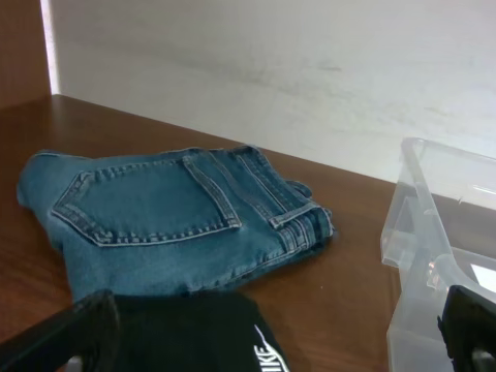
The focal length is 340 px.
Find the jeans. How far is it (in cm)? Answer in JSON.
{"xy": [176, 222], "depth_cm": 31.2}
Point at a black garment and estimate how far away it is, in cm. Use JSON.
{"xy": [204, 332], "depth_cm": 24.5}
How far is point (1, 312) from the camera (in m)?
0.263
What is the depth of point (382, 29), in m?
0.519
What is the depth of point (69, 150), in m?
0.500
